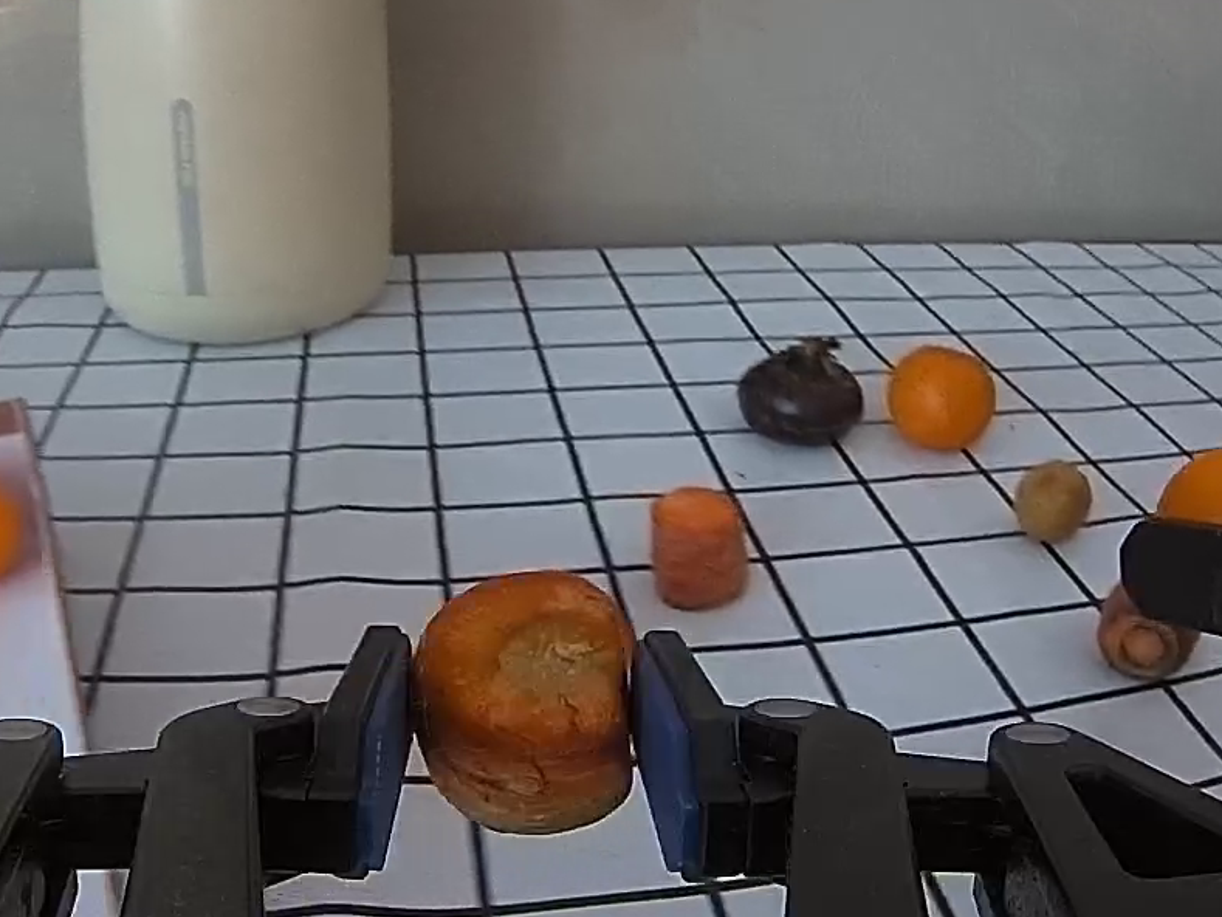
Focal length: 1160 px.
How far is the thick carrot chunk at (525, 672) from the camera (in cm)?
14.2
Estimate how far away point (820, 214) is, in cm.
63.6
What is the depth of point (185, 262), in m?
0.454
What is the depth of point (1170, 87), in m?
0.627
